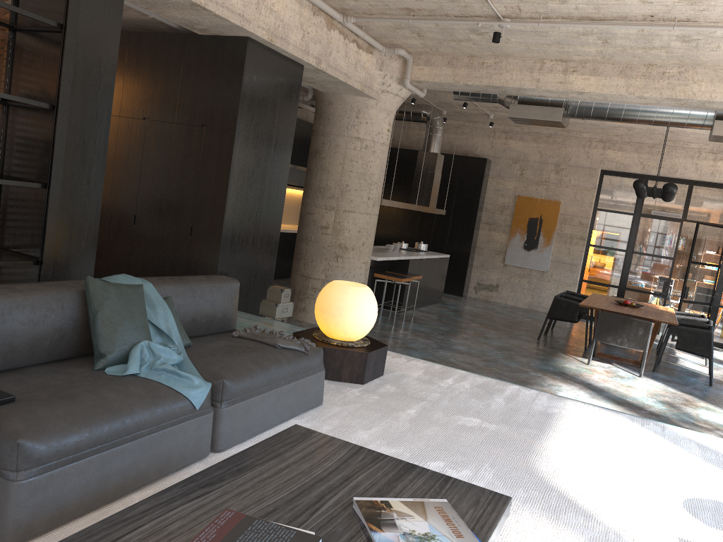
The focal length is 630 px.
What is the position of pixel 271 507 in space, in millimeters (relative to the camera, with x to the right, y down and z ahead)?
(-269, 707, 1869)

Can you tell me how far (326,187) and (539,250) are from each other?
6.62m

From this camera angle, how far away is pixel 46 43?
4.18 metres

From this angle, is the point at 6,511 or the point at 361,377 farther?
the point at 361,377

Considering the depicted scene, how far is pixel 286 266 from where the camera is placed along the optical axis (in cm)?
1208

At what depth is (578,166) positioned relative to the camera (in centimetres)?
1290

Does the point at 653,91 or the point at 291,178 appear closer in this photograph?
the point at 653,91

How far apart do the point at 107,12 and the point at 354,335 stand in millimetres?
2776

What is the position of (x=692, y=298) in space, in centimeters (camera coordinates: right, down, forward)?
(633, 52, 1199)

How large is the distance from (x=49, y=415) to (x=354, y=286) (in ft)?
8.35

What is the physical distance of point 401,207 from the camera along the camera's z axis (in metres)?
10.0

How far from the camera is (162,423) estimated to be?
251 cm

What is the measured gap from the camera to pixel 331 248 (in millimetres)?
8251

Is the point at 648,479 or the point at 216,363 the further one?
the point at 648,479

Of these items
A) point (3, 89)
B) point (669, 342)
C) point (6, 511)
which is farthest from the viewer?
point (669, 342)

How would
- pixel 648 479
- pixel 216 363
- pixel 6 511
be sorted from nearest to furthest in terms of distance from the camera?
pixel 6 511 → pixel 216 363 → pixel 648 479

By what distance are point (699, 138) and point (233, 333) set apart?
10.8 m

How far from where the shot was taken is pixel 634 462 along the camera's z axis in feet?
12.0

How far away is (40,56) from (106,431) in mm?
3068

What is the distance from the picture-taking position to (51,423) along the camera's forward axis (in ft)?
6.93

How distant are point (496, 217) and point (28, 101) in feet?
36.0

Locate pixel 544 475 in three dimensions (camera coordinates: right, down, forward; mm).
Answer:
(954, 1065, 3261)

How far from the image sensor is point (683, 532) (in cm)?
285
